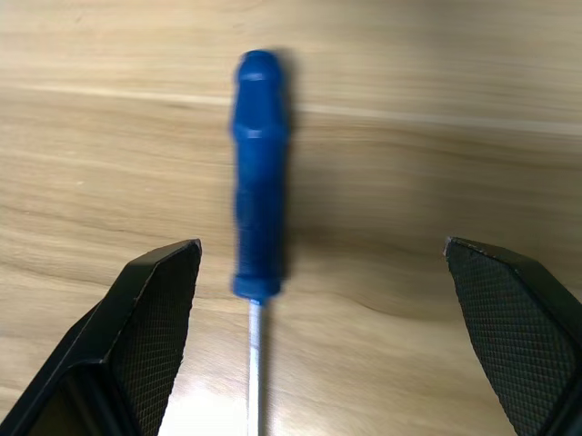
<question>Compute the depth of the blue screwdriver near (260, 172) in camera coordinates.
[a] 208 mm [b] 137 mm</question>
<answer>[b] 137 mm</answer>
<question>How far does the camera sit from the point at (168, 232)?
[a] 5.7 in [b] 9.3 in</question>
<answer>[a] 5.7 in</answer>
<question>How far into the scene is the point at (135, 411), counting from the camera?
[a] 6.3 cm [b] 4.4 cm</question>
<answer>[a] 6.3 cm</answer>
